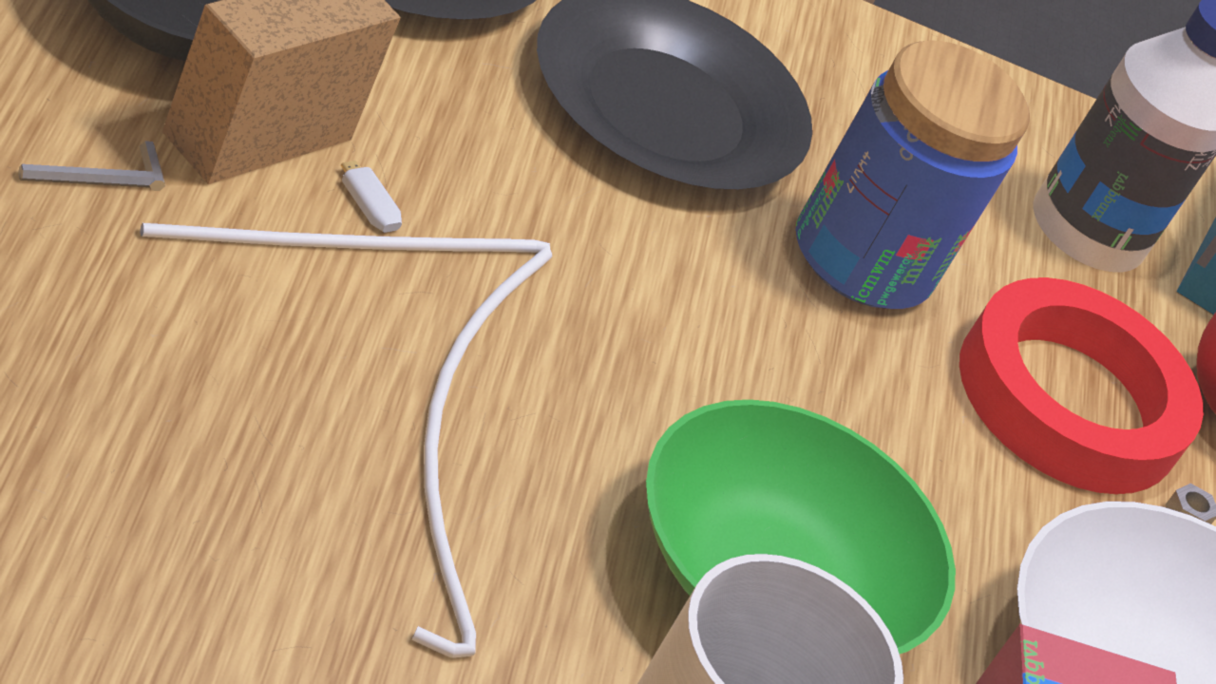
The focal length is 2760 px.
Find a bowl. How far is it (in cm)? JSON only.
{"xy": [800, 508], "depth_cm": 114.6}
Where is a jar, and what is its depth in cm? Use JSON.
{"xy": [912, 175], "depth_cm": 120.6}
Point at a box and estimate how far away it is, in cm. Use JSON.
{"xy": [275, 81], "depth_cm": 113.7}
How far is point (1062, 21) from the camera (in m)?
2.902
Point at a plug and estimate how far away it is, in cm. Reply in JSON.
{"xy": [371, 197], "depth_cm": 118.1}
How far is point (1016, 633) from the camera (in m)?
1.017
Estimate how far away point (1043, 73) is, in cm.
281.9
